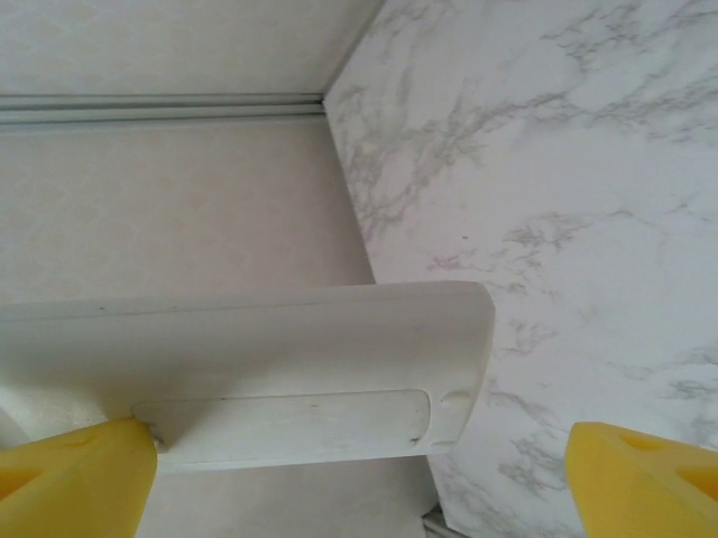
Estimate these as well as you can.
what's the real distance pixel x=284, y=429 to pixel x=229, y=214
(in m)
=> 0.636 meters
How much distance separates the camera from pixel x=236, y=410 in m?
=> 0.089 meters
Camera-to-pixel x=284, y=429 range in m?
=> 0.094 meters
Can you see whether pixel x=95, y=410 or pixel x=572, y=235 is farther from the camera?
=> Pixel x=572, y=235
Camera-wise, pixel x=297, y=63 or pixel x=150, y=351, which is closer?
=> Pixel x=150, y=351
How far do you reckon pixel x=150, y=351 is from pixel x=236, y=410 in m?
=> 0.021 meters
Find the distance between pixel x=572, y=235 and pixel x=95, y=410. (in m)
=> 0.387 meters
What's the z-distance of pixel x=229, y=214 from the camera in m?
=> 0.689 meters
